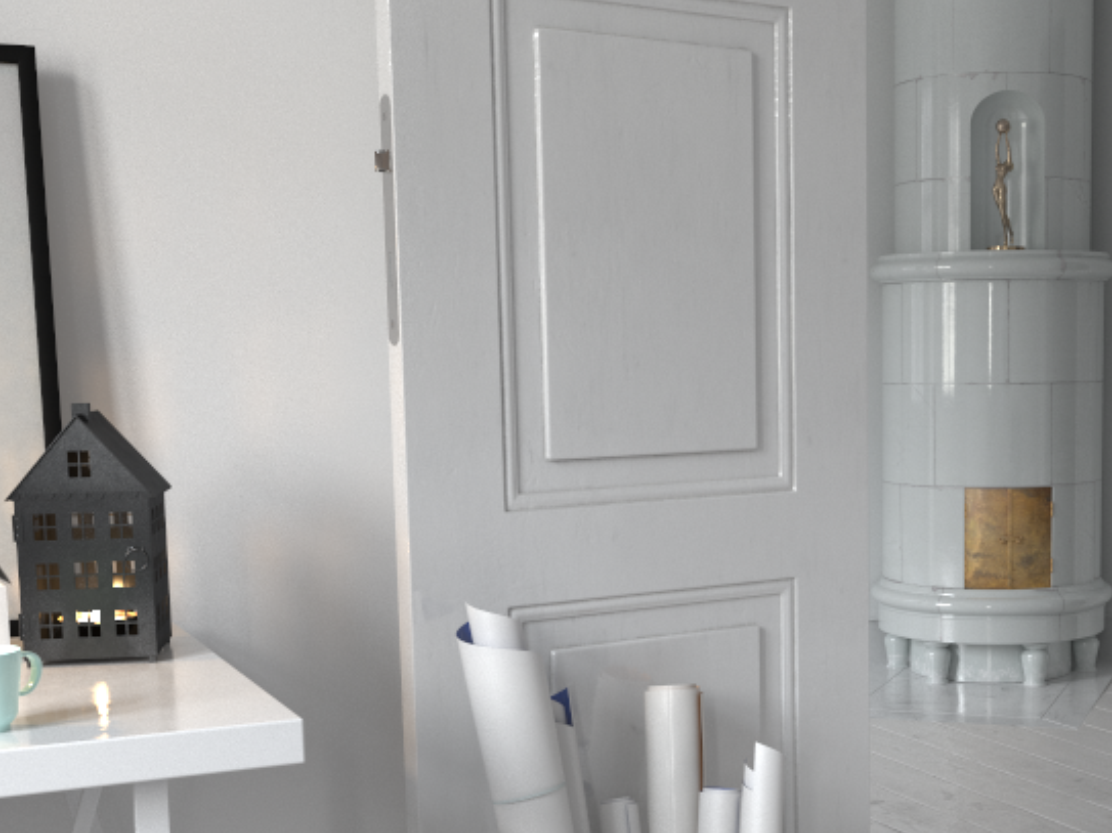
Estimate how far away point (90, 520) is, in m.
1.705
